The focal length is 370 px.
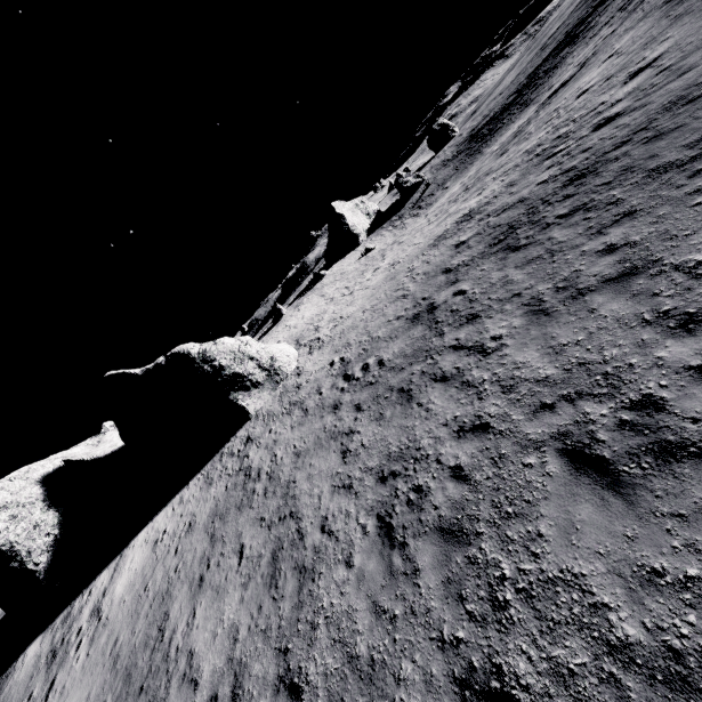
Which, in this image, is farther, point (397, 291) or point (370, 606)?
point (397, 291)

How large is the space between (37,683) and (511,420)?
21.7 meters

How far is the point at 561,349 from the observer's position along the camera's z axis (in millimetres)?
7028

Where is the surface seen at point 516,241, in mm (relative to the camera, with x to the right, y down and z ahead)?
(5330, -3532, 11730)

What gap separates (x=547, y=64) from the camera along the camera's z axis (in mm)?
39224

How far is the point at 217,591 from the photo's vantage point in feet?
35.6

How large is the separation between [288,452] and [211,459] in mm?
8458

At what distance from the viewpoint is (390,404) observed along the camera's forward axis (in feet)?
35.8

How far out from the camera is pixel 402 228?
47597mm

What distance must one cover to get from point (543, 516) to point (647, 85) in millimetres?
14667

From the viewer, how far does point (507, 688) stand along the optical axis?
13.7 ft

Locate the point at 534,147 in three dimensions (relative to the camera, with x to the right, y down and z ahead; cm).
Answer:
(914, -1011, 1812)

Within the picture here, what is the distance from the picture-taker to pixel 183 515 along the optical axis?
57.2 feet

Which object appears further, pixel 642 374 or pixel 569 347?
pixel 569 347

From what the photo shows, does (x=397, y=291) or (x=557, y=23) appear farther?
(x=557, y=23)

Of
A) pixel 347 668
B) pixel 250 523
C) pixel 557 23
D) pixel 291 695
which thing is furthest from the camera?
pixel 557 23

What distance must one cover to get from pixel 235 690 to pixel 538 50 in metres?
72.2

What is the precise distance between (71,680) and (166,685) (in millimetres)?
7762

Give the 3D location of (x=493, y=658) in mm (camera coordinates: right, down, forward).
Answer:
(1762, 3792, 4493)

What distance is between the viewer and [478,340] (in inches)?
374

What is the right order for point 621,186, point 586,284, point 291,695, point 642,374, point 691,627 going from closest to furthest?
point 691,627 < point 642,374 < point 291,695 < point 586,284 < point 621,186

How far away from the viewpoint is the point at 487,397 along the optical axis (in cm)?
775

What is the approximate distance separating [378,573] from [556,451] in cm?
394
